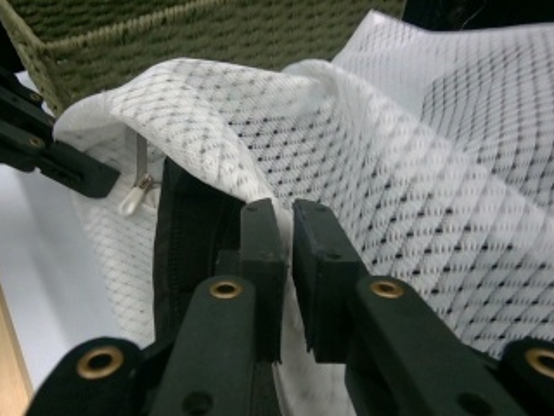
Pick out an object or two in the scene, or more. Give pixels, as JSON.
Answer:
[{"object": "mesh", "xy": [423, 174]}, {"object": "garment", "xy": [191, 227]}]

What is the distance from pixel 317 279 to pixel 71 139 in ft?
0.630

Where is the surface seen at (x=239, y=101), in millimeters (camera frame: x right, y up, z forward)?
(-16, 44, 154)

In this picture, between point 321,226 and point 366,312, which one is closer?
point 366,312

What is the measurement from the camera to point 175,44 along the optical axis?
0.284 meters

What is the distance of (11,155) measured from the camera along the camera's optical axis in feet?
0.624

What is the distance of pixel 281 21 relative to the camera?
1.100 feet

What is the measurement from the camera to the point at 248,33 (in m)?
0.322

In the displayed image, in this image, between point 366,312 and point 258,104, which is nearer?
point 366,312

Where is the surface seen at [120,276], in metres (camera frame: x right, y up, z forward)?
(-0.094, -0.041, 0.218)

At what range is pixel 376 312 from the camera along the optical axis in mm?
64

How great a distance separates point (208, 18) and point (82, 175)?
0.161m

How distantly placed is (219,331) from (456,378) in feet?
0.107

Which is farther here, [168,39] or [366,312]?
[168,39]

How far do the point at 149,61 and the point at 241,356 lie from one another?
0.277 metres

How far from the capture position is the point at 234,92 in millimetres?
153

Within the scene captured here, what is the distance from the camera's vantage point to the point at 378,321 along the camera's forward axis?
62 mm

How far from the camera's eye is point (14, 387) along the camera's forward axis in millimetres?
211
